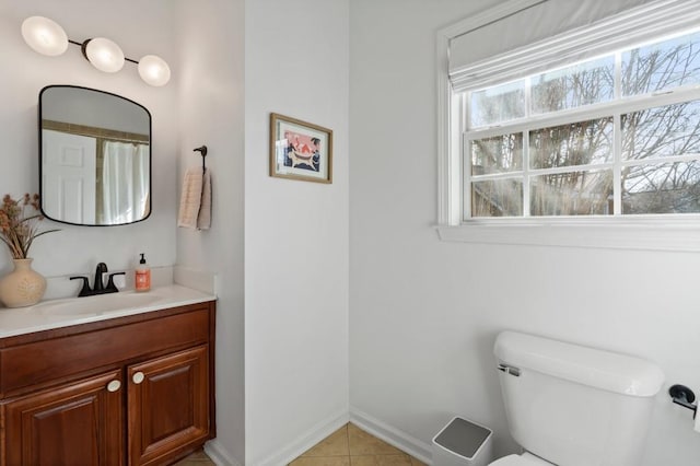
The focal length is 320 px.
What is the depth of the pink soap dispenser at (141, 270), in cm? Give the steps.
Opposite edges: (142, 253), (142, 291)
True span ≈ 21.1 cm
Apparent span = 291 - 253 = 38 px
Depth = focal length · true span / apparent span = 320 · 21.1 / 38 = 177.7 cm
